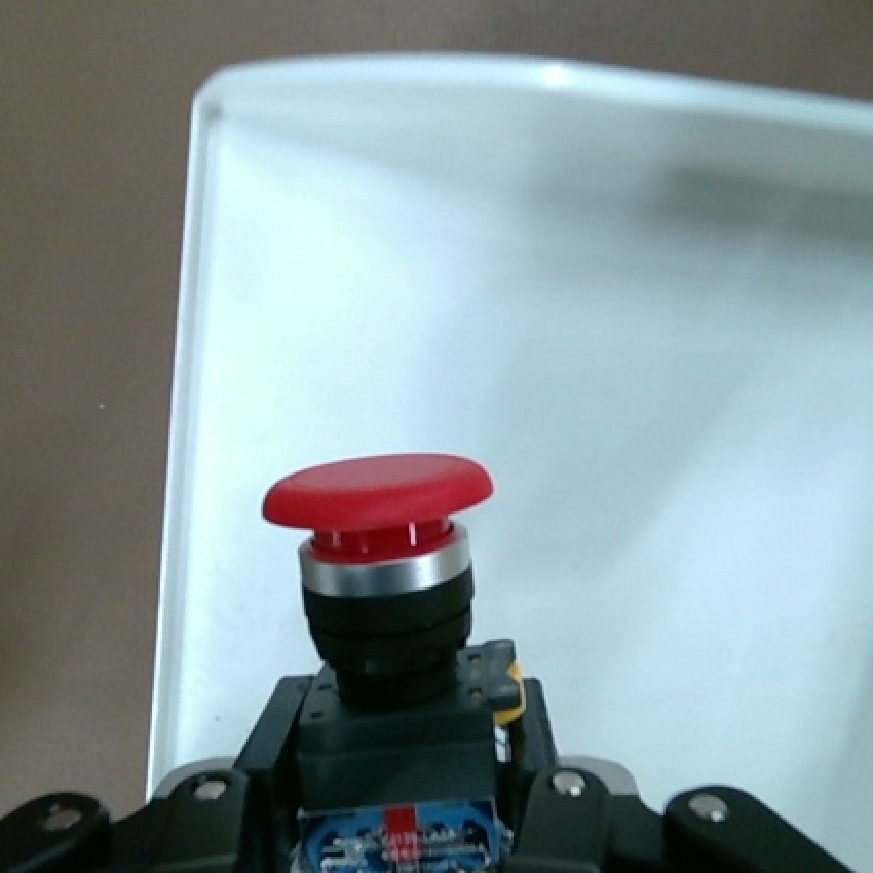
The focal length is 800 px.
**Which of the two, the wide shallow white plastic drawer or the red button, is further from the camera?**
wide shallow white plastic drawer

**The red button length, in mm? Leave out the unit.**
37

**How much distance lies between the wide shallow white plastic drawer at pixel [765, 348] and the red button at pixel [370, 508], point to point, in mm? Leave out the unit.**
165

